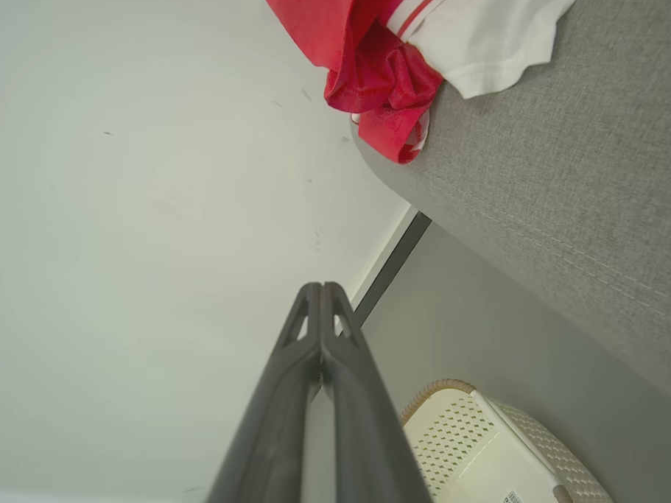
Input: At what distance from the camera does the spot at (428, 199) appear? Answer in a sentence.
Output: The spot at (428, 199) is at a depth of 320 millimetres.
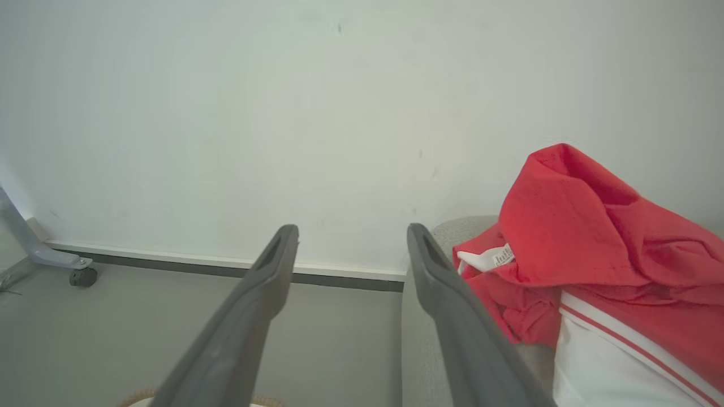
Input: At what distance from the camera does the spot at (246, 337) appear? Answer in a sentence.
Output: The spot at (246, 337) is at a depth of 70 millimetres.
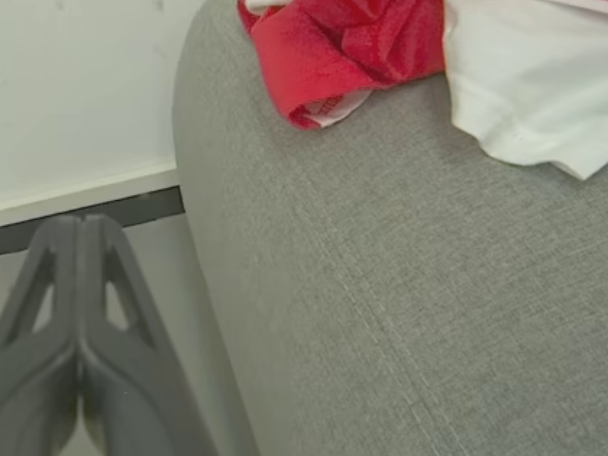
Input: At what distance from the camera does the spot at (34, 161) appear? Answer in a sentence.
Output: The spot at (34, 161) is at a depth of 701 millimetres.
